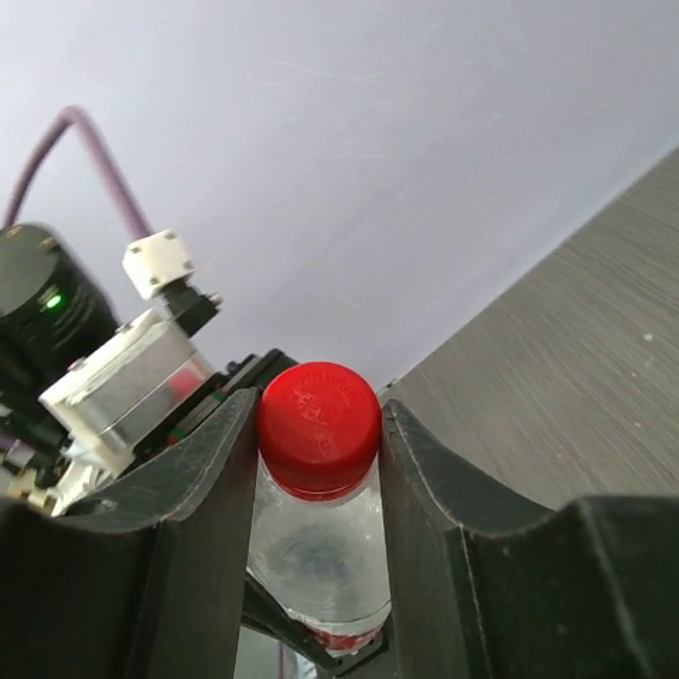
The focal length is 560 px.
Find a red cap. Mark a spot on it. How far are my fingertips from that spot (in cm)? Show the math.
Where the fingertips would meet: at (318, 406), depth ≈ 14.9 cm
Red cap: at (321, 422), depth ≈ 13.4 cm
Ahead = object depth - fingertip depth = 13.4 - 14.9 = -1.5 cm
Right of the fingertips ≈ 0.1 cm
Down from the fingertips ≈ 0.2 cm
Distance = √(ahead² + right² + down²) = √((-1.5)² + 0.1² + 0.2²) = 1.5 cm
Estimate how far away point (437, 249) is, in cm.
76.6
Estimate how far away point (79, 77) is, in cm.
61.4
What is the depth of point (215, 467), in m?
0.092
